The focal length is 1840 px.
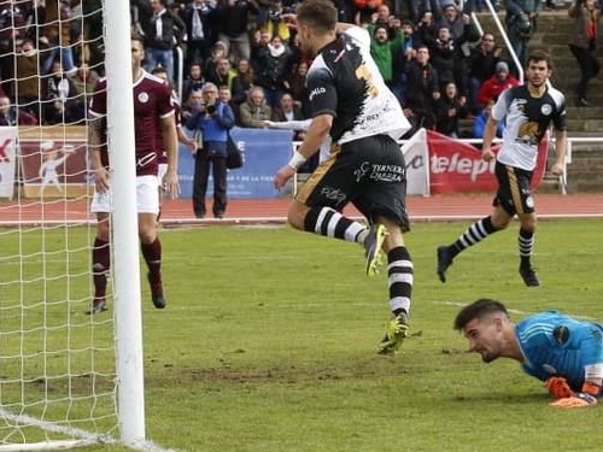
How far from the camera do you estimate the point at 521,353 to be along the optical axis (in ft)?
31.6

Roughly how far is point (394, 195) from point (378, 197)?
0.11 m

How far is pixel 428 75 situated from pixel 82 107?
1146 cm

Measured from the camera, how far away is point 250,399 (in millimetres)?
10049

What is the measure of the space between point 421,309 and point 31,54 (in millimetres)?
6723

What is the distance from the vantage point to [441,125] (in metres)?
29.8

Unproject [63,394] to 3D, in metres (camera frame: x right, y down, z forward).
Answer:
(-1.33, 0.94, 10.46)

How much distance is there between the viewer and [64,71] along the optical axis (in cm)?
1868

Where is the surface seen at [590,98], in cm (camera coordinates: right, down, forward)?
(517, -228, 3275)

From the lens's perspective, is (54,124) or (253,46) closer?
(54,124)

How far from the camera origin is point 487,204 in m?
27.4

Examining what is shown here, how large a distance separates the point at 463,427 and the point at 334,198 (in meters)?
2.97

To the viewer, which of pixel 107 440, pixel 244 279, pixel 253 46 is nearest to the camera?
pixel 107 440

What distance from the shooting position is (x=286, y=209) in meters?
27.3

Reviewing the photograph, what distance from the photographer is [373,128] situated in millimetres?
11695

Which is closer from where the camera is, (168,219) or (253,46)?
(168,219)

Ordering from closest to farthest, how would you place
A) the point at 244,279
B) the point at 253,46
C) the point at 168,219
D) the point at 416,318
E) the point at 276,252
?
the point at 416,318 < the point at 244,279 < the point at 276,252 < the point at 168,219 < the point at 253,46

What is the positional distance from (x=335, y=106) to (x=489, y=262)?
768 cm

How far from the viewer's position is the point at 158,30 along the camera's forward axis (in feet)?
93.9

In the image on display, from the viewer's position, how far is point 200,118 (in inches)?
1018

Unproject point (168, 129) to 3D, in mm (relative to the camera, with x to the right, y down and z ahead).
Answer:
(-998, -723, 13826)

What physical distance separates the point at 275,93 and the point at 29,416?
2020 centimetres

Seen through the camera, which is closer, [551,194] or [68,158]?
[68,158]
